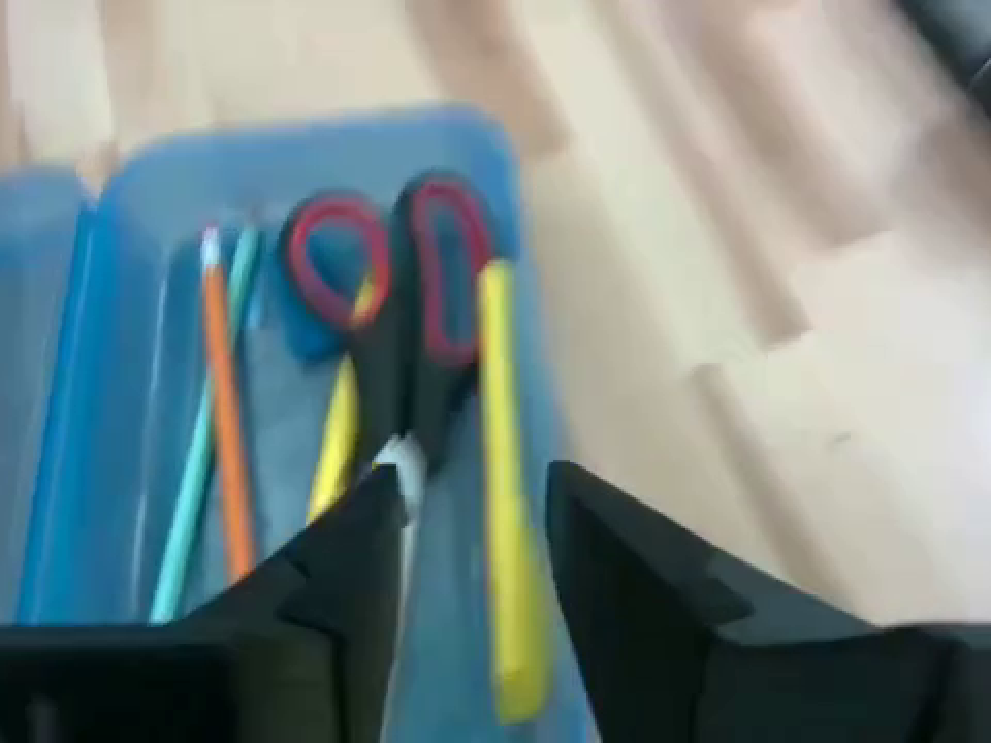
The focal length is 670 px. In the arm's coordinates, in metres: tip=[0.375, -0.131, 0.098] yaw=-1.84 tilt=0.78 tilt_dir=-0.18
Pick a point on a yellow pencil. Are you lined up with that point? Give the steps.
Yellow pencil: pixel (504, 517)
Going straight down, the gripper lands at: (476, 580)
Error right in the picture ≈ 0.009 m
Error up in the picture ≈ 0.016 m
Picture right, in the arm's axes = (cos(yaw), sin(yaw)) = (cos(-1.84), sin(-1.84)) = (-0.266, -0.964)
Picture up, in the arm's axes = (-sin(yaw), cos(yaw)) = (0.964, -0.266)
Move = error right * picture right + error up * picture up = 0.009 * (-0.266, -0.964) + 0.016 * (0.964, -0.266) = (0.013, -0.013) m
Target = tip + move = (0.375, -0.131) + (0.013, -0.013) = (0.388, -0.144) m
Distance to move = sqrt(0.013^2 + (-0.013)^2) = 0.018 m
Lined up (within 0.02 m)? 0.018 < 0.02, so yes
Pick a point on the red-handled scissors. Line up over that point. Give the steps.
Red-handled scissors: pixel (395, 250)
Going straight down, the gripper lands at: (476, 580)
Error right in the picture ≈ -0.023 m
Error up in the picture ≈ 0.105 m
Picture right, in the arm's axes = (cos(yaw), sin(yaw)) = (cos(-1.84), sin(-1.84)) = (-0.266, -0.964)
Picture up, in the arm's axes = (-sin(yaw), cos(yaw)) = (0.964, -0.266)
Move = error right * picture right + error up * picture up = -0.023 * (-0.266, -0.964) + 0.105 * (0.964, -0.266) = (0.107, -0.006) m
Target = tip + move = (0.375, -0.131) + (0.107, -0.006) = (0.482, -0.137) m
Distance to move = sqrt(0.107^2 + (-0.006)^2) = 0.107 m
Lined up already (within 0.02 m)? 0.107 >= 0.02, so no
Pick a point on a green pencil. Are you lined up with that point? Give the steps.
Green pencil: pixel (190, 508)
Going straight down, the gripper lands at: (476, 580)
Error right in the picture ≈ -0.092 m
Error up in the picture ≈ 0.023 m
Picture right, in the arm's axes = (cos(yaw), sin(yaw)) = (cos(-1.84), sin(-1.84)) = (-0.266, -0.964)
Picture up, in the arm's axes = (-sin(yaw), cos(yaw)) = (0.964, -0.266)
Move = error right * picture right + error up * picture up = -0.092 * (-0.266, -0.964) + 0.023 * (0.964, -0.266) = (0.047, 0.083) m
Target = tip + move = (0.375, -0.131) + (0.047, 0.083) = (0.422, -0.048) m
Distance to move = sqrt(0.047^2 + 0.083^2) = 0.095 m
Lined up (within 0.02 m)? 0.095 >= 0.02, so no
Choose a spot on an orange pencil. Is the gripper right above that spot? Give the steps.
Orange pencil: pixel (224, 413)
Going straight down, the gripper lands at: (476, 580)
Error right in the picture ≈ -0.081 m
Error up in the picture ≈ 0.054 m
Picture right, in the arm's axes = (cos(yaw), sin(yaw)) = (cos(-1.84), sin(-1.84)) = (-0.266, -0.964)
Picture up, in the arm's axes = (-sin(yaw), cos(yaw)) = (0.964, -0.266)
Move = error right * picture right + error up * picture up = -0.081 * (-0.266, -0.964) + 0.054 * (0.964, -0.266) = (0.074, 0.064) m
Target = tip + move = (0.375, -0.131) + (0.074, 0.064) = (0.449, -0.067) m
Distance to move = sqrt(0.074^2 + 0.064^2) = 0.098 m
Lined up (within 0.02 m)? 0.098 >= 0.02, so no
